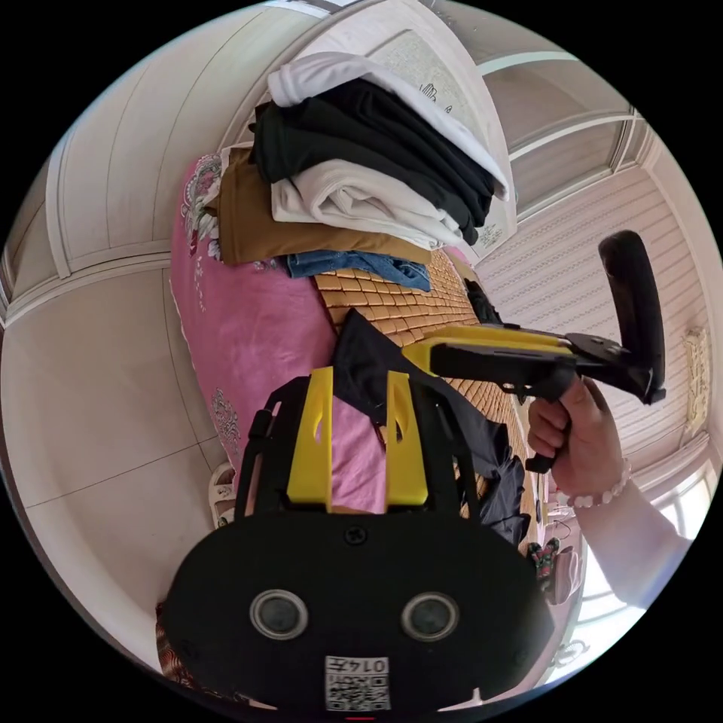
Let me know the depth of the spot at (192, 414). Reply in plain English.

From the lens, the spot at (192, 414) is about 0.663 m away.

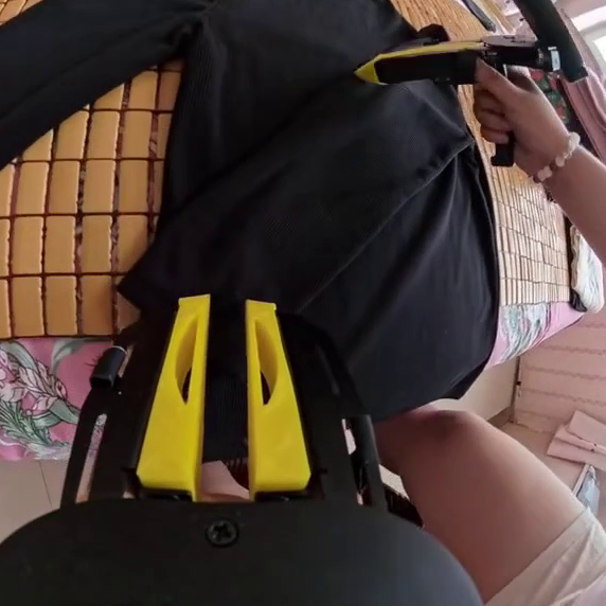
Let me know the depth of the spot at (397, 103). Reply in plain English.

From the lens, the spot at (397, 103) is about 0.289 m away.

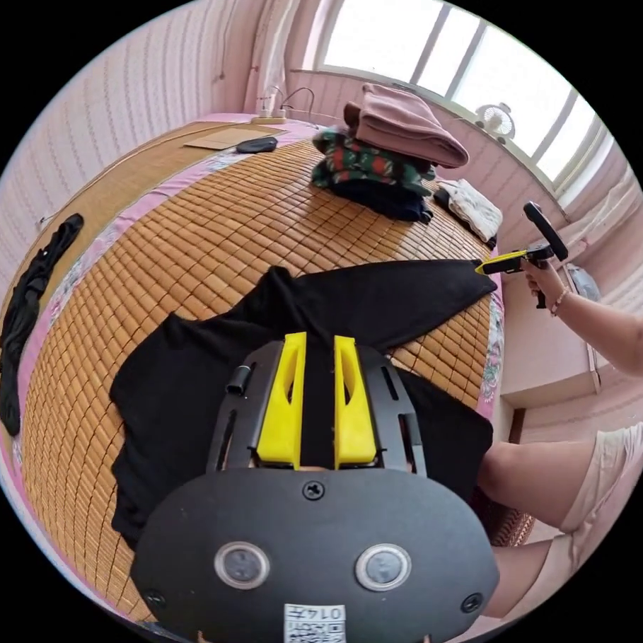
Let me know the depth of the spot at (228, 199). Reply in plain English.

From the lens, the spot at (228, 199) is about 0.391 m away.

